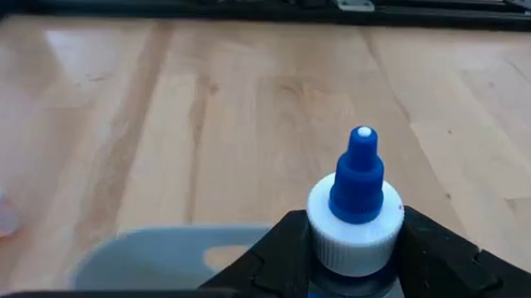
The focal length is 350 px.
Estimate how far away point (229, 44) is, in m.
0.40
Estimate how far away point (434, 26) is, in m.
0.50
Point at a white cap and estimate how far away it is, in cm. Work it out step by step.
Pixel: (353, 245)
Edge pixels: (310, 220), (397, 233)
Size in pixels = √((397 − 310)² + (233 − 220)²) = 88 px
Physical size ≈ 2.3 cm
Distance from the camera = focal length × physical size / size in pixels = 350 × 2.3 / 88 = 9.1 cm
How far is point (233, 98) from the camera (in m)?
0.33
